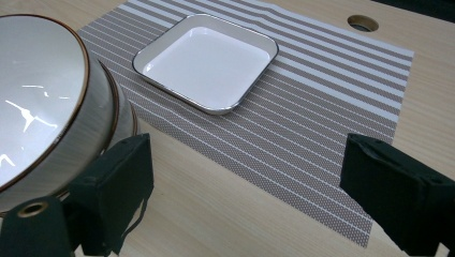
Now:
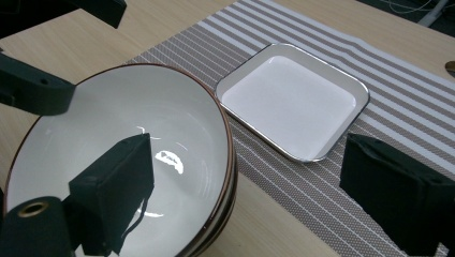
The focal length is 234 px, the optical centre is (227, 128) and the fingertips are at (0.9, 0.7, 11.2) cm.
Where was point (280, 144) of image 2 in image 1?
[198, 101]
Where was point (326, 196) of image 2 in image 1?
[243, 139]
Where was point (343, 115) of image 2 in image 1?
[258, 69]
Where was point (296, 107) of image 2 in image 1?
[214, 69]
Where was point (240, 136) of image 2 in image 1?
[162, 101]
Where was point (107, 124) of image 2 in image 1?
out of view
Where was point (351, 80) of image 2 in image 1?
[263, 39]
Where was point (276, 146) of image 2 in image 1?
[194, 103]
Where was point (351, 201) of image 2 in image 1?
[267, 141]
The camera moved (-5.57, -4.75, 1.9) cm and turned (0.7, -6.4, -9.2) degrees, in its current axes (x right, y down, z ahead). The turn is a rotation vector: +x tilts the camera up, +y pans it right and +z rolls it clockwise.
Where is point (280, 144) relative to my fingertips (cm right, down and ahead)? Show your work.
In image 1: (198, 101)
Lens distortion: small
With the camera's turn undone = (198, 101) rotated by (-0.7, 6.4, 9.2) degrees = (229, 102)
Shift in x = 229 - 280 = -51 px
Pixels from centre = 229 - 227 = 2 px
Depth = (focal length × move right - pixels from centre × move ahead) / shift = (234 × (-5.57) - 2 × 1.9) / (-51) = (-1303.38 - 3.8) / (-51) = -1307.18 / (-51) = 25.6 cm
Right of the camera = (x - centre x) × depth / focal length = (280 - 227) × 25.6 / 234 = 5.8 cm
Down from the camera = (y - centre y) × depth / focal length = (144 - 128) × 25.6 / 234 = 1.8 cm
Offset = (right, down, depth) - fingertips = (5.8, 1.8, 25.6) - (0.9, 0.7, 11.2) = (4.9, 1.1, 14.4) cm
Between the fingers? no
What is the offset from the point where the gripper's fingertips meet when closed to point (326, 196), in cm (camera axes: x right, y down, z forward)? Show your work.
In image 1: (243, 139)
Lens distortion: small
With the camera's turn undone = (243, 139) rotated by (-0.7, 6.4, 9.2) degrees = (267, 147)
Shift in x = 267 - 326 = -59 px
Pixels from centre = 267 - 227 = 40 px
Depth = (focal length × move right - pixels from centre × move ahead) / shift = (234 × (-5.57) - 40 × 1.9) / (-59) = (-1303.38 - 76) / (-59) = -1379.38 / (-59) = 23.4 cm
Right of the camera = (x - centre x) × depth / focal length = (326 - 227) × 23.4 / 234 = 9.9 cm
Down from the camera = (y - centre y) × depth / focal length = (196 - 128) × 23.4 / 234 = 6.8 cm
Offset = (right, down, depth) - fingertips = (9.9, 6.8, 23.4) - (0.9, 0.7, 11.2) = (9.0, 6.1, 12.2) cm
Between the fingers? no
